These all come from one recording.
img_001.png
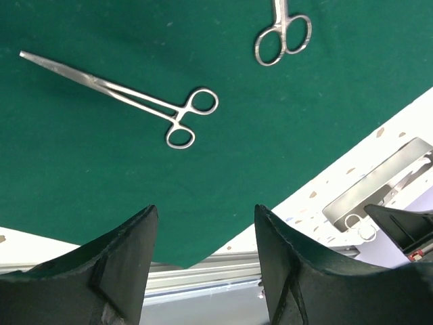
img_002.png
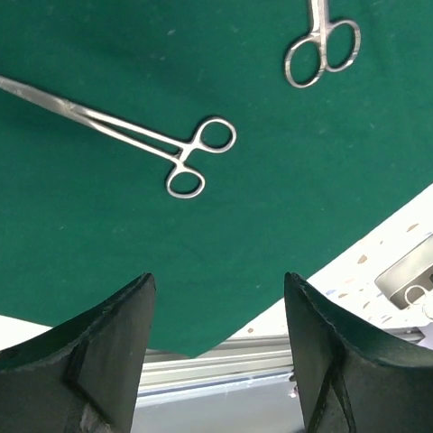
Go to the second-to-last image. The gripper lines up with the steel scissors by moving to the right.
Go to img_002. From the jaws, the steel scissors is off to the right as seen in the photo.
